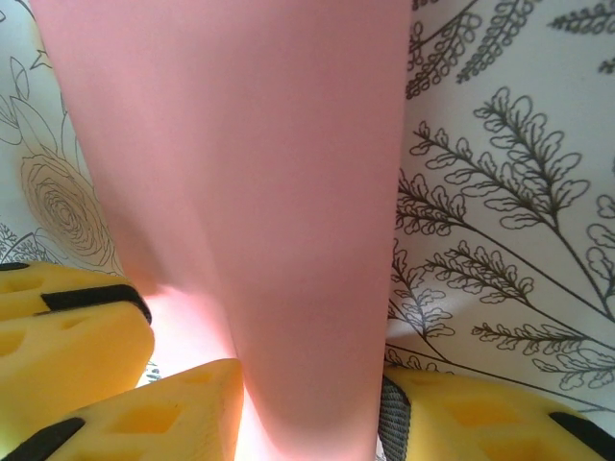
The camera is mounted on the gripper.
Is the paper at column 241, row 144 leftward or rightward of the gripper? Left.
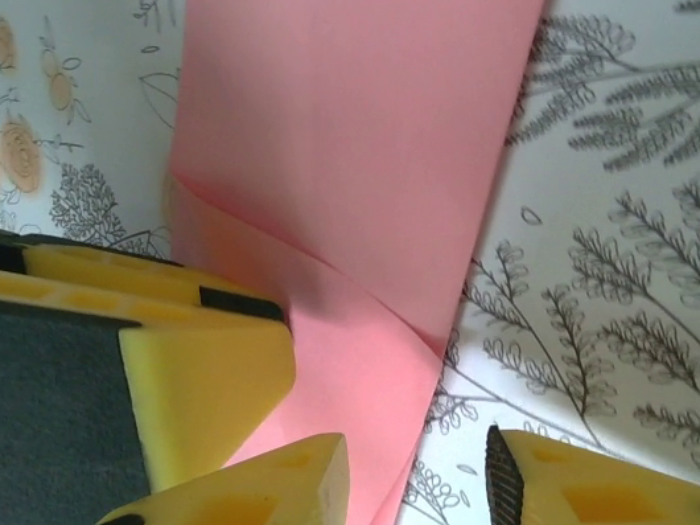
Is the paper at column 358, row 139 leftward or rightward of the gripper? Left.
